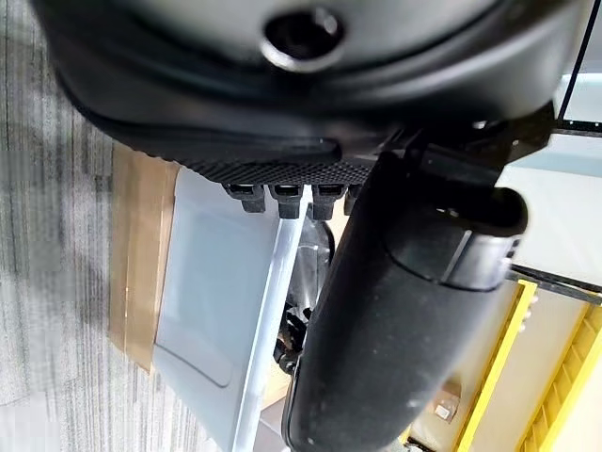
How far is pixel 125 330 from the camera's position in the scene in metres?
0.61

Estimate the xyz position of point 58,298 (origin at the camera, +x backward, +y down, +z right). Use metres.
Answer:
(-0.554, 0.116, -0.500)

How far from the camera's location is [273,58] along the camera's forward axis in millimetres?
47

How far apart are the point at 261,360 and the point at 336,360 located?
35.9 cm

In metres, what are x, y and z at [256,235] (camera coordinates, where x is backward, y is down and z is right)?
(-0.405, -0.003, -0.084)

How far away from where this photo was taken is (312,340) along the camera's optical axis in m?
0.08

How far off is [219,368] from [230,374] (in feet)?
0.10

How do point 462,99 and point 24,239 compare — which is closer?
point 462,99

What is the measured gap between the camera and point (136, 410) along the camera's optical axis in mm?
761

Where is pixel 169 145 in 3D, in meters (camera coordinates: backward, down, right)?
(-0.063, -0.020, -0.032)

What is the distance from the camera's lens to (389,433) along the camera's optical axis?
8.6 cm

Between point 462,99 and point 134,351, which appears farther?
point 134,351

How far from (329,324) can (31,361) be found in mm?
750

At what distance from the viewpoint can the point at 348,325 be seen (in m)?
0.07

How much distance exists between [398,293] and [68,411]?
0.87m

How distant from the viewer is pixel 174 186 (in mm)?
530

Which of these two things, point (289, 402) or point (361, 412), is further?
point (289, 402)

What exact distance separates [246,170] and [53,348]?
73.8 centimetres

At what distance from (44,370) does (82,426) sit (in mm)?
189

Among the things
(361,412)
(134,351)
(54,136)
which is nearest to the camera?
(361,412)

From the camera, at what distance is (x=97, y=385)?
65.9 centimetres

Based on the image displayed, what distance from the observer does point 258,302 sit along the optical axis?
0.39 m

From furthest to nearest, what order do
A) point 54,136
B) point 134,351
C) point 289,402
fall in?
point 134,351 → point 54,136 → point 289,402
